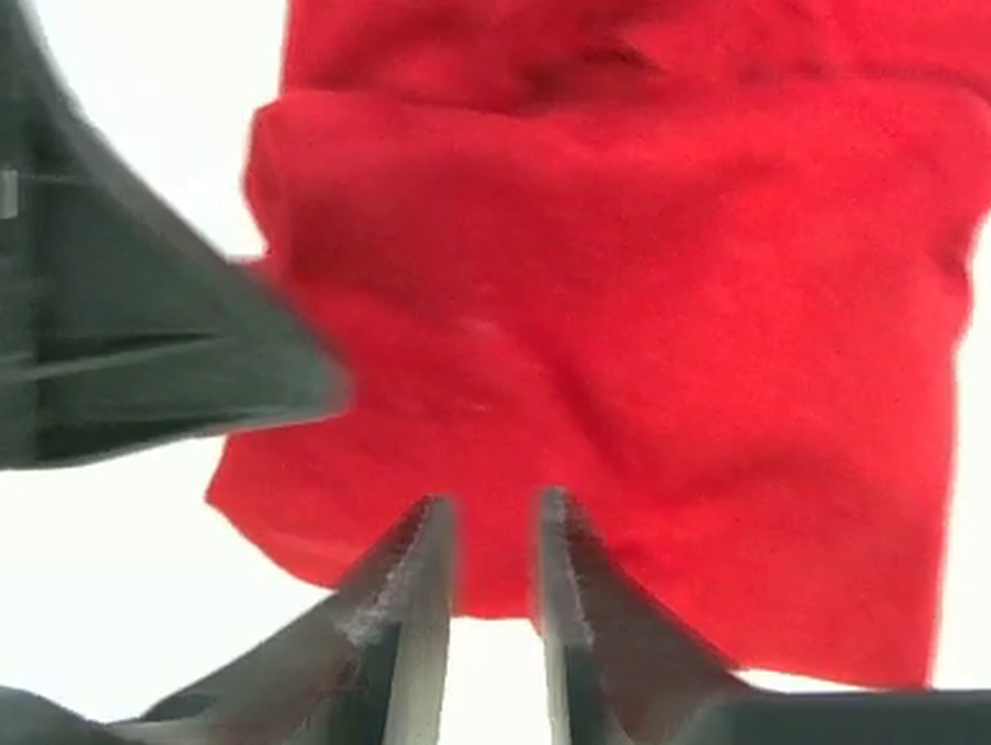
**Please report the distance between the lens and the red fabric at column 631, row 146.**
About 26.6 centimetres

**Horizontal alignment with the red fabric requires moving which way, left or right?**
Right

